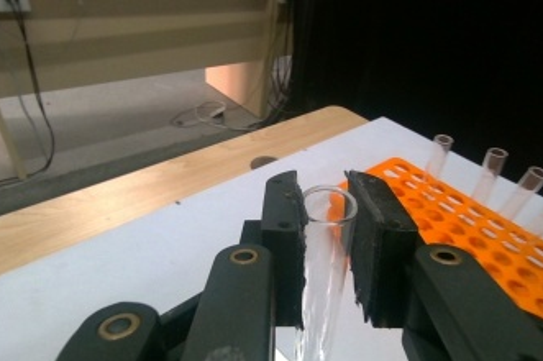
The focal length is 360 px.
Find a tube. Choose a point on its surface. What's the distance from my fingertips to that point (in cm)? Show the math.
Where the fingertips would meet: at (318, 203), depth ≈ 11.2 cm
Tube: at (537, 176), depth ≈ 29.9 cm
Forward = object depth - fingertip depth = 29.9 - 11.2 = 18.7 cm
Right of the fingertips ≈ 20.2 cm
Down from the fingertips ≈ -1.9 cm
Straight-line distance = √(forward² + right² + down²) = √(18.7² + 20.2² + (-1.9)²) = 27.6 cm
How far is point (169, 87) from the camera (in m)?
2.169
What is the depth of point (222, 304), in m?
0.061
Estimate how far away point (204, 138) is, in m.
1.756
